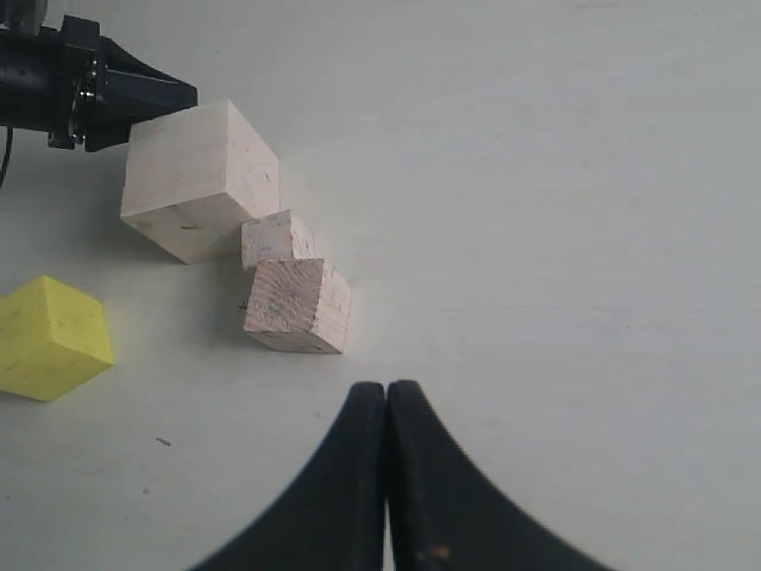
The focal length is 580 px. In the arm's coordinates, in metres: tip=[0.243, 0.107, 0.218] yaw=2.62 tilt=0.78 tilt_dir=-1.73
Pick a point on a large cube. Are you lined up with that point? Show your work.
Large cube: at (54, 332)
Going straight down, the gripper lands at: (509, 465)
Offset right in the picture ≈ -0.294 m
Offset up in the picture ≈ 0.082 m
Picture right, in the arm's axes = (cos(yaw), sin(yaw)) = (cos(2.62), sin(2.62)) = (-0.867, 0.498)
Picture up, in the arm's axes = (-sin(yaw), cos(yaw)) = (-0.498, -0.867)
Move = offset right × picture right + offset up × picture up = -0.294 × (-0.867, 0.498) + 0.082 × (-0.498, -0.867) = (0.214, -0.218) m
New position = tip + move = (0.243, 0.107) + (0.214, -0.218) = (0.457, -0.111) m
Distance to move = √(0.214² + (-0.218)²) = 0.305 m
Lined up (within 0.02 m)? 0.305 ≥ 0.02, so no
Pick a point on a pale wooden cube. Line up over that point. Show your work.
Pale wooden cube: at (202, 171)
Going straight down, the gripper lands at: (509, 465)
Offset right in the picture ≈ -0.180 m
Offset up in the picture ≈ 0.179 m
Picture right, in the arm's axes = (cos(yaw), sin(yaw)) = (cos(2.62), sin(2.62)) = (-0.867, 0.498)
Picture up, in the arm's axes = (-sin(yaw), cos(yaw)) = (-0.498, -0.867)
Move = offset right × picture right + offset up × picture up = -0.180 × (-0.867, 0.498) + 0.179 × (-0.498, -0.867) = (0.067, -0.245) m
New position = tip + move = (0.243, 0.107) + (0.067, -0.245) = (0.310, -0.138) m
Distance to move = √(0.067² + (-0.245)²) = 0.254 m
Lined up to begin with (within 0.02 m)? 0.254 ≥ 0.02, so no
